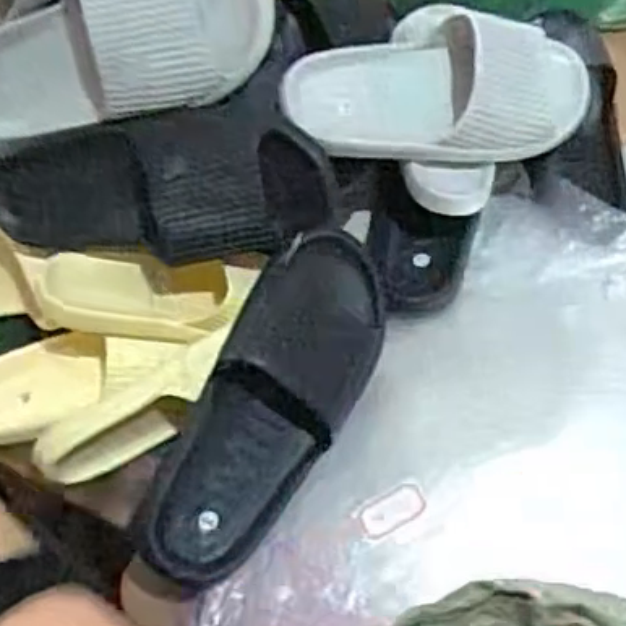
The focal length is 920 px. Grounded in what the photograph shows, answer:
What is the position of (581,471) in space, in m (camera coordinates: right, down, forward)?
(0.208, 0.122, 0.690)

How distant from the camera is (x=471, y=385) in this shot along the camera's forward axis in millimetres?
752

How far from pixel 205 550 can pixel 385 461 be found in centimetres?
15.2

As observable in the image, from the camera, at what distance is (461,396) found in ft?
2.45

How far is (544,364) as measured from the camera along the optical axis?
752mm

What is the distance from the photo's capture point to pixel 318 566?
68.0 centimetres

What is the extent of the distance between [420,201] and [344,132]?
3.49 inches

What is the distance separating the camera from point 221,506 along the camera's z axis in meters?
0.69

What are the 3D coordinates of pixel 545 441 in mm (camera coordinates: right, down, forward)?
(184, 102, 710)

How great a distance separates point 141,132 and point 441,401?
324 millimetres

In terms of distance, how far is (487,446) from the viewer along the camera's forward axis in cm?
71.6

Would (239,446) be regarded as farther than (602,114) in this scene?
No

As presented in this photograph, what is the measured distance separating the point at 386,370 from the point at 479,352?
0.263 ft

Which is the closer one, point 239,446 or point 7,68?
point 239,446

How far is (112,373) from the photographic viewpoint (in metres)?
0.80

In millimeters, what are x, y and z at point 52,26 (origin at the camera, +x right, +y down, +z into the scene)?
(-202, -224, 786)

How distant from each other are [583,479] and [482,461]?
80 millimetres

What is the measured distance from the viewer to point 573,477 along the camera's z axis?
0.69 m

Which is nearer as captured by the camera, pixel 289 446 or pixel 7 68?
pixel 289 446

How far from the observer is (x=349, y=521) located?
0.70m
